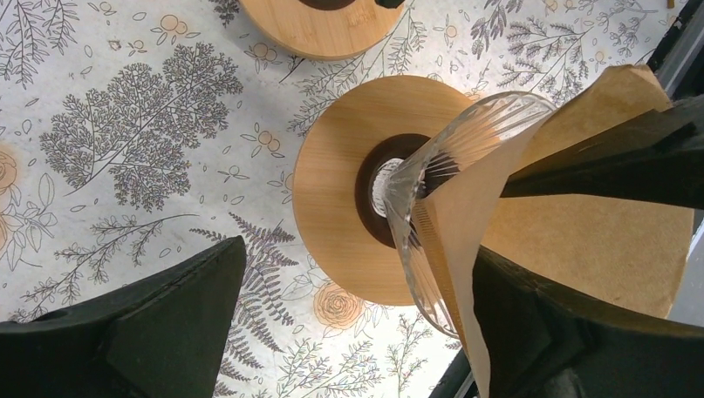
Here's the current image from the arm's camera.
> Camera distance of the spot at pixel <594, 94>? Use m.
It's about 0.125 m away.
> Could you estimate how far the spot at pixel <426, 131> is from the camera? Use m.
About 0.195 m from the camera.
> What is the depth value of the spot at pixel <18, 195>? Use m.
It's about 0.234 m away.
